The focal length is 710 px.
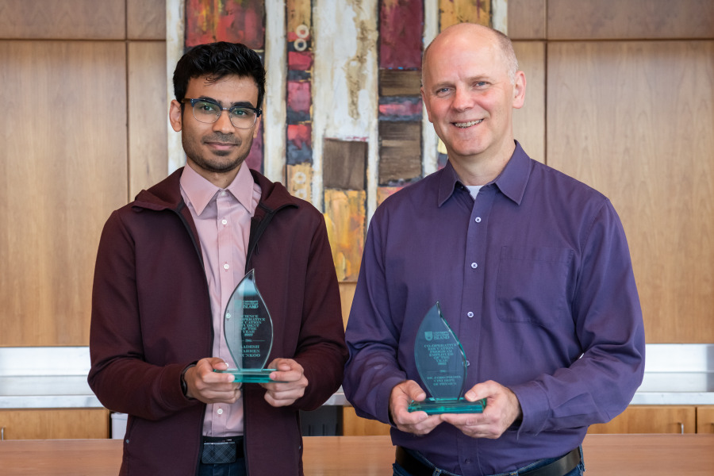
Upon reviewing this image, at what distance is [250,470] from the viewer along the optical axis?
152 cm

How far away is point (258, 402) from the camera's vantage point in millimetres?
1565

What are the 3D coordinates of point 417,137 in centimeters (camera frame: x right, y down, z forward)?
(27, -45, 321)

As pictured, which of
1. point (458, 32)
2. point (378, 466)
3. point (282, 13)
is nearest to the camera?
point (458, 32)

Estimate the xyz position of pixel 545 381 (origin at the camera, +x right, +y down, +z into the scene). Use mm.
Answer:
(346, 263, 1305)

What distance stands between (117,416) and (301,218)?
5.61 ft

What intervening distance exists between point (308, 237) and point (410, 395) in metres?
0.49

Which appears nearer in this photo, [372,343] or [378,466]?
[372,343]

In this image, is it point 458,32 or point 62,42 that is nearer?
point 458,32

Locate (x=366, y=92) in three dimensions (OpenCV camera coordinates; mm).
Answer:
(45, -657, 3203)

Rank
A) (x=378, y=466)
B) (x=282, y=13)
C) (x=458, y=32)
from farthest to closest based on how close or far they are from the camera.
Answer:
(x=282, y=13) > (x=378, y=466) > (x=458, y=32)

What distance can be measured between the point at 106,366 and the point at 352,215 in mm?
1788

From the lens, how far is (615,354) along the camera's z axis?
135 centimetres

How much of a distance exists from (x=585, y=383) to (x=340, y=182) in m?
2.03

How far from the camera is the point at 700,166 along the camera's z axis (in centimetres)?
336

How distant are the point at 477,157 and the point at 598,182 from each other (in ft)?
6.74

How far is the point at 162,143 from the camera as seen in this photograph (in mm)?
3273

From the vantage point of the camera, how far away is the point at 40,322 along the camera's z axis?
3291 mm

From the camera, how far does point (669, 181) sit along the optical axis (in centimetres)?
337

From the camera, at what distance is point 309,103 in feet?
10.5

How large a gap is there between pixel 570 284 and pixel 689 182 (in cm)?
231

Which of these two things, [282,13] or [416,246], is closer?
[416,246]

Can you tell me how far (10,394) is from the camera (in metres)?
2.98
